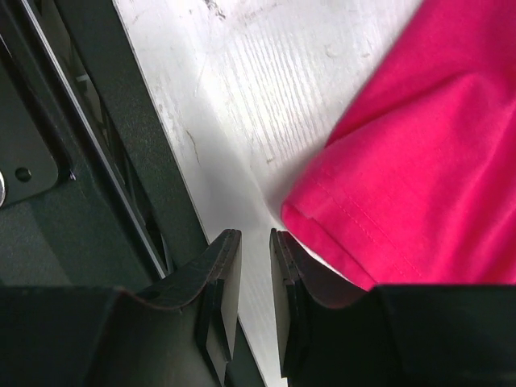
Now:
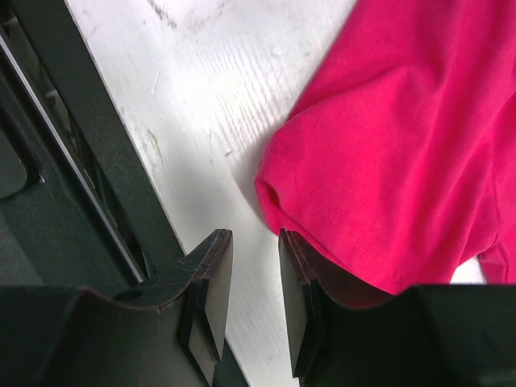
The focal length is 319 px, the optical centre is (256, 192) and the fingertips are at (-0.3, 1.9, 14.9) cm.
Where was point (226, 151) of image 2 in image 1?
[268, 158]
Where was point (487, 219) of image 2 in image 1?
out of view
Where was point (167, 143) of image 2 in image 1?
[205, 146]
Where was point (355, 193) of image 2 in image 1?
[400, 212]
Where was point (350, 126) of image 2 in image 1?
[403, 141]
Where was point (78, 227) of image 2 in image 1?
[107, 227]
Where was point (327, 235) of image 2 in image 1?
[365, 254]
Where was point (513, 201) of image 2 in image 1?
out of view
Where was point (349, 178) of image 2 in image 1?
[395, 196]
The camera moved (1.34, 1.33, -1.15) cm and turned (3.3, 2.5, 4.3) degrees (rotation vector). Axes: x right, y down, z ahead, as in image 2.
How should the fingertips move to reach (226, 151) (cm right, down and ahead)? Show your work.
Match in image 1: (268, 158)
Lens distortion: small
Without the rotation = (268, 158) rotated by (-3.3, -2.5, -4.3) degrees = (252, 176)
Disparity in x = 252 - 226 = 26 px
Pixels from centre = 252 - 256 = -4 px
Depth = (focal length · move right - pixels from centre · move ahead) / disparity = (319 · 1.34 - (-4) · (-1.15)) / 26 = (427.46 - 4.6) / 26 = 422.86 / 26 = 16.3 cm
Right of the camera = (x - centre x) · depth / focal length = (226 - 256) · 16.3 / 319 = -1.5 cm
Down from the camera = (y - centre y) · depth / focal length = (151 - 192) · 16.3 / 319 = -2.1 cm
Offset = (right, down, depth) - fingertips = (-1.5, -2.1, 16.3) - (-0.3, 1.9, 14.9) = (-1.2, -4.0, 1.4) cm
Between the fingers? no
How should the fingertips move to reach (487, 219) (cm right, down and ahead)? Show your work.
Match in image 1: out of view, so can't triangulate
Depth by eye ≈ 19.2 cm
Right of the camera ≈ 14.1 cm
Down from the camera ≈ 1.7 cm
Offset = (right, down, depth) - fingertips = (14.1, 1.7, 19.2) - (-0.3, 1.9, 14.9) = (14.4, -0.2, 4.3) cm
Between the fingers? no
